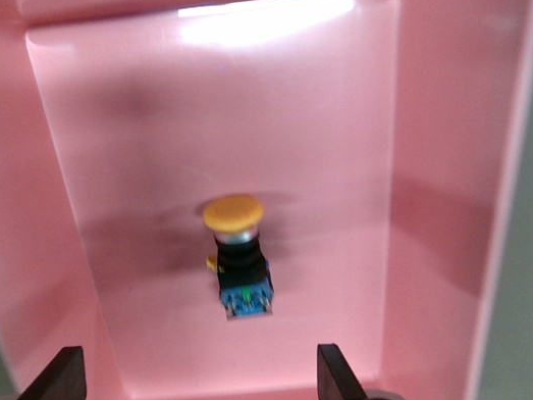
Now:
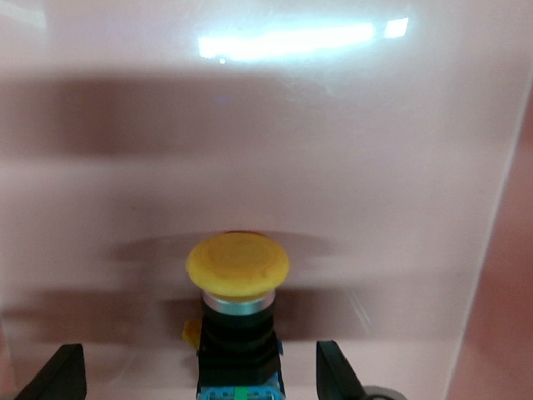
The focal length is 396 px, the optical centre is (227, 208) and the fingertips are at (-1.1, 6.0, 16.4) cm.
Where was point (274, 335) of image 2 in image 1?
[261, 253]
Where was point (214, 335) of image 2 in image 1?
[225, 258]
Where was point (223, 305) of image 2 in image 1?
[227, 239]
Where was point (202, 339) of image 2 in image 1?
[216, 259]
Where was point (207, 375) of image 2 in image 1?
[224, 284]
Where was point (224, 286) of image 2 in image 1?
[226, 225]
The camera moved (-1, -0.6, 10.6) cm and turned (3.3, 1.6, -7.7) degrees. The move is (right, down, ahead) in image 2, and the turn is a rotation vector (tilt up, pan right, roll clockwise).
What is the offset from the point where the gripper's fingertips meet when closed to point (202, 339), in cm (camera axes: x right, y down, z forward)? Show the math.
In image 1: (216, 259)
Lens distortion: small
Without the rotation = (216, 259) rotated by (-3.3, -1.6, 7.7) degrees = (196, 280)
Parallax in y = 280 − 339 = -59 px
Pixels from centre = 280 − 208 = 72 px
Depth = (focal length × move down − pixels from centre × move ahead) / parallax = (396 × (-0.6) − 72 × 10.6) / (-59) = (-237.6 − 763.2) / (-59) = -1000.8 / (-59) = 17.0 cm
Right of the camera = (x − centre x) × depth / focal length = (202 − 227) × 17.0 / 396 = -1.1 cm
Down from the camera = (y − centre y) × depth / focal length = (339 − 208) × 17.0 / 396 = 5.6 cm
From the fingertips = (right, down, depth) − fingertips = (-1.1, 5.6, 17.0) − (-1.1, 6.0, 16.4) = (0.0, -0.4, 0.6) cm
If I closed now, would that point be between the fingertips? maybe
